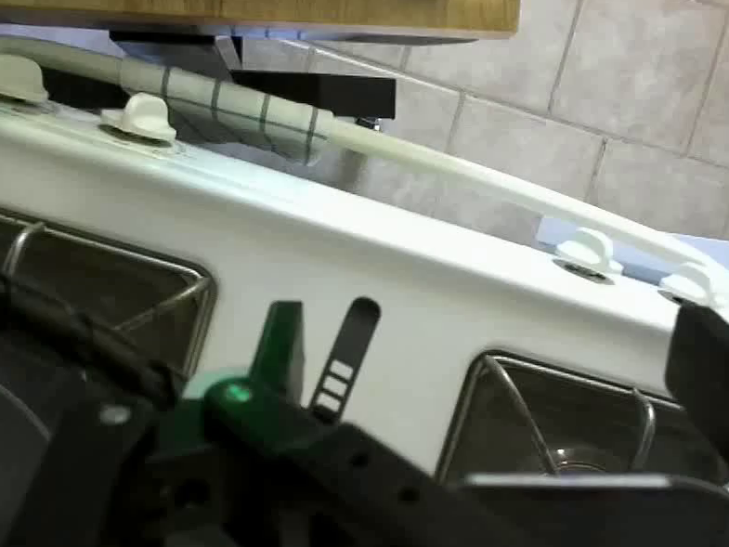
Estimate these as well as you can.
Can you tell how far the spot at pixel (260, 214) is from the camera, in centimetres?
I'd estimate 41.3 cm.

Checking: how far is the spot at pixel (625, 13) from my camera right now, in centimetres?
133.1 cm.

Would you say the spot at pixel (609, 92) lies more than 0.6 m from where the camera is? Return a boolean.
True

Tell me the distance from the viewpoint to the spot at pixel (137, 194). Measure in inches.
I'd estimate 16.0 in.

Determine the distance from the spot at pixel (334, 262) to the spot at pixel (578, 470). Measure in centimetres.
Looks like 21.9 cm.

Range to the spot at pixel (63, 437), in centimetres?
Looks like 10.1 cm.

